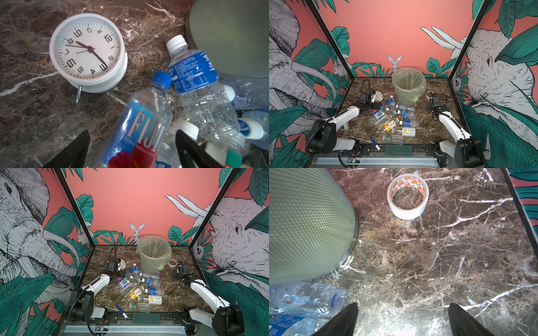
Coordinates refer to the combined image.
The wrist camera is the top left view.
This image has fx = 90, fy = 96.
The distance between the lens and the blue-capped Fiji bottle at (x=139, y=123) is 106 mm.
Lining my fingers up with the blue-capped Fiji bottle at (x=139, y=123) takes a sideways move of 10 mm to the right.
